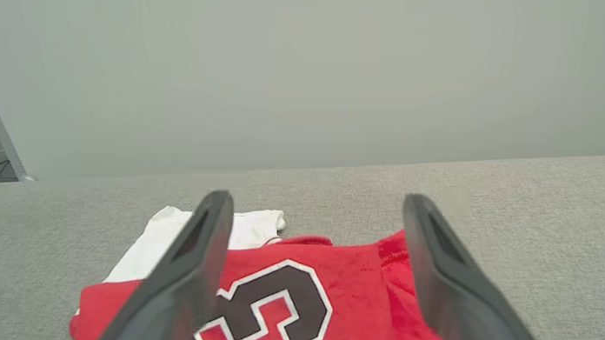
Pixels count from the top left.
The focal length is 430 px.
Compute the depth of point [603, 133] in camera coordinates. Measure in m. Roughly is fine. Just the number.
0.63
What is the depth value of point [178, 183]? Measure in m. Roughly is fine. Just the number.
0.49
Looking at this photo, what's the depth of point [385, 122]? Measure in m. Roughly is fine. Just the number.
0.67
If I'm looking through this camera, how far away is point [551, 293]? Measure in m. Roughly is fine. Just the number.
0.28
